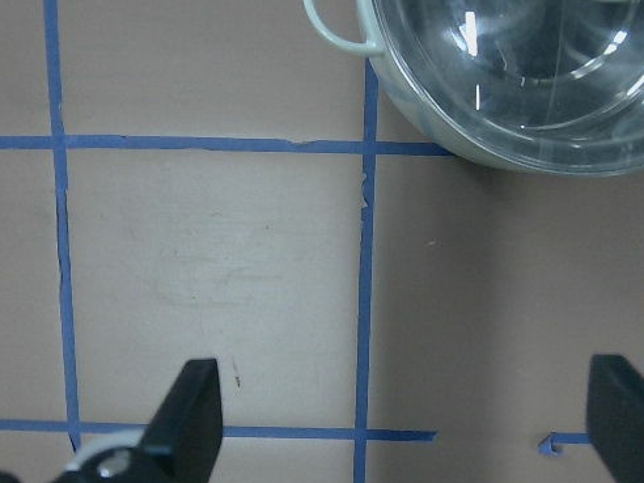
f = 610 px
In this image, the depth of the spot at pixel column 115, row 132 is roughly 48 cm.
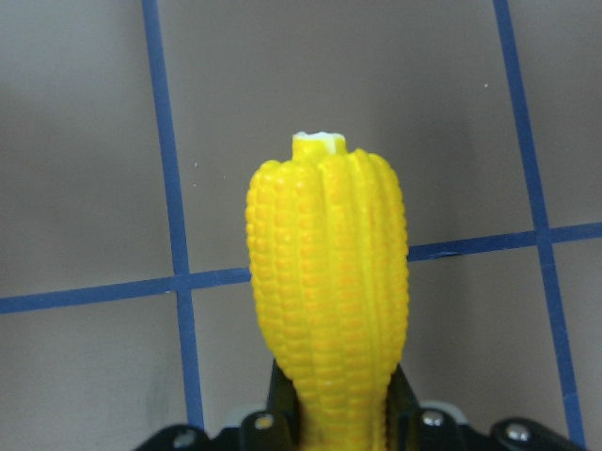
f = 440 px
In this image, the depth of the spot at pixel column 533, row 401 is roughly 27 cm.
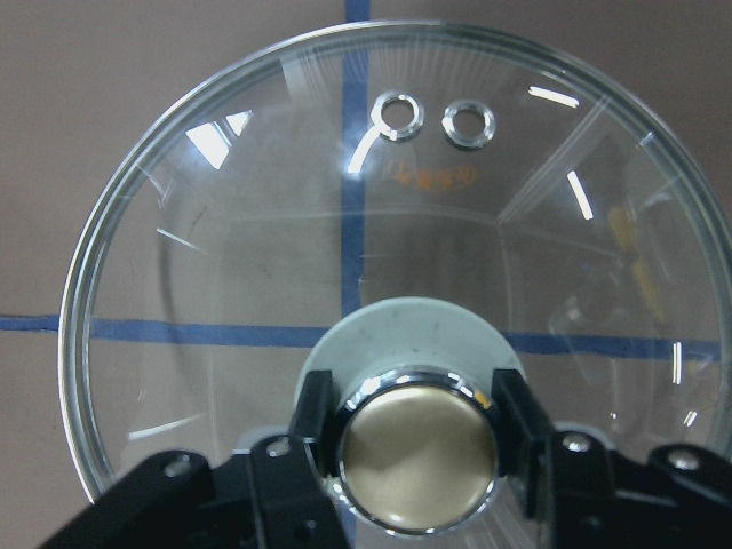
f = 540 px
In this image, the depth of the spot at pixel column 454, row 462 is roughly 13 cm.
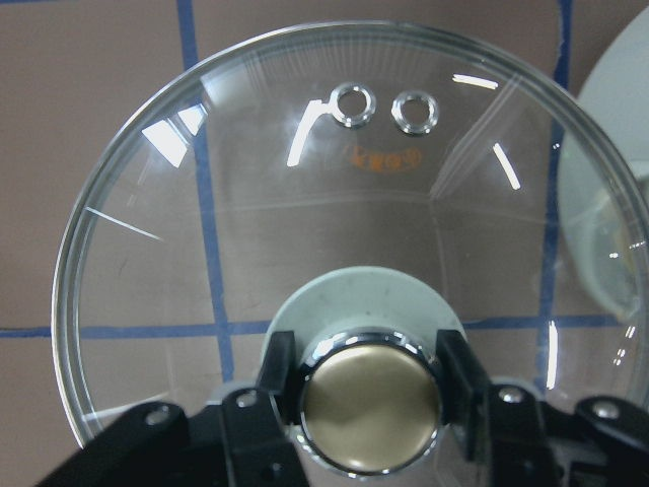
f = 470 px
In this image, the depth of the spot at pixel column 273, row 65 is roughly 21 cm.
